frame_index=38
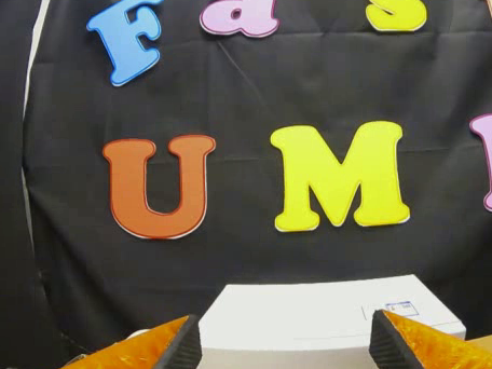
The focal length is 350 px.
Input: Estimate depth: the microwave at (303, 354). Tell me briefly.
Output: 38.4 cm, roughly.
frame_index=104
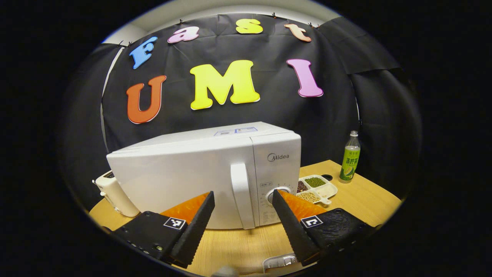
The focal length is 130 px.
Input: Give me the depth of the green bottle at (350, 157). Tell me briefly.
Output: 27.0 cm from the camera.
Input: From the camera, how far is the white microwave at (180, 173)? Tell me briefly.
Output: The white microwave at (180, 173) sits about 14.9 cm away.
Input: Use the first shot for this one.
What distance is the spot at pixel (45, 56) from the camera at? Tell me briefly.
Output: Roughly 86.8 cm.
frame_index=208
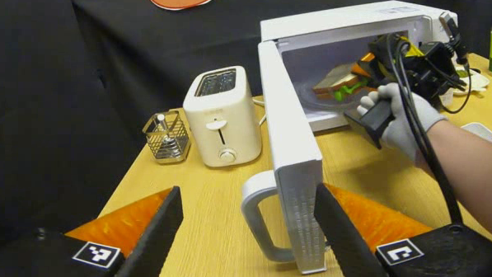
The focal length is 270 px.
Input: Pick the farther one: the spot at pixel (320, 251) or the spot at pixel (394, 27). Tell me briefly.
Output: The spot at pixel (394, 27) is more distant.
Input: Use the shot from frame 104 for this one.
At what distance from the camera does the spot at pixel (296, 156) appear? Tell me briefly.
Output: About 16.0 cm.
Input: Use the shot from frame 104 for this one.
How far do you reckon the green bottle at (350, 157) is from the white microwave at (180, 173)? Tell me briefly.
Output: Looks like 43.0 cm.
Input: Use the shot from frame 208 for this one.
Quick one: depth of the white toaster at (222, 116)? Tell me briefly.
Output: Looks like 44.8 cm.
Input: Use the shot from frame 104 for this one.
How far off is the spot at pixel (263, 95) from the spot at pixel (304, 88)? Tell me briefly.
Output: Around 23.1 cm, point to point.
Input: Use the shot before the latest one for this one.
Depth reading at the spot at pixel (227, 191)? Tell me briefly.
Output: Depth: 16.7 cm.
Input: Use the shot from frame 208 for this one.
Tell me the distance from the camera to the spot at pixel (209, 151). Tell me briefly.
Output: About 49.5 cm from the camera.
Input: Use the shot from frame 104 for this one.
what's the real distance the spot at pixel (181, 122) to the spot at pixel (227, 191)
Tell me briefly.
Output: About 47.9 cm, straight-line.
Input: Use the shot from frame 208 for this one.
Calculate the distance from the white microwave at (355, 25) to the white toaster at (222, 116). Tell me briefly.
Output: roughly 29.4 cm
